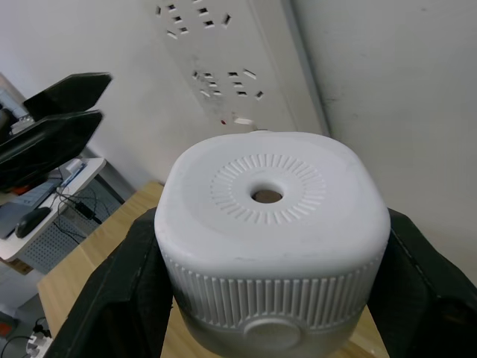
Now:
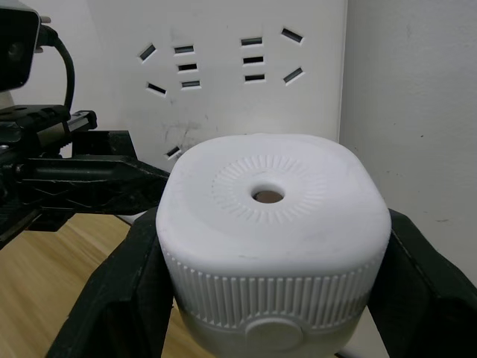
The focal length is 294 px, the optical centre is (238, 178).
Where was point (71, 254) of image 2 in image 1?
hidden
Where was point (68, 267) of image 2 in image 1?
hidden
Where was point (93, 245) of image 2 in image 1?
hidden
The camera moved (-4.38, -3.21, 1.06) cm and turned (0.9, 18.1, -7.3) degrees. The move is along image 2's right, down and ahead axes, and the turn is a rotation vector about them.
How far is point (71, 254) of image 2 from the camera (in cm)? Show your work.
In image 1: hidden, so can't triangulate
Estimated depth ≈ 40.3 cm
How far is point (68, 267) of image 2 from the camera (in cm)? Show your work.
In image 1: hidden, so can't triangulate
Estimated depth ≈ 38.6 cm
